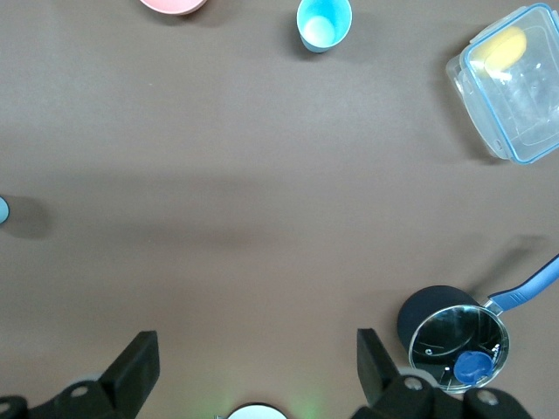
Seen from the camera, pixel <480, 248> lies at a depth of 614 mm.
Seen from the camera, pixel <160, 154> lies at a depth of 573 mm.
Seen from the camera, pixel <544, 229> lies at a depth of 607 mm.
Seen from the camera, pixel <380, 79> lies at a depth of 548 mm.
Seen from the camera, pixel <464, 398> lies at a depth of 100 mm.
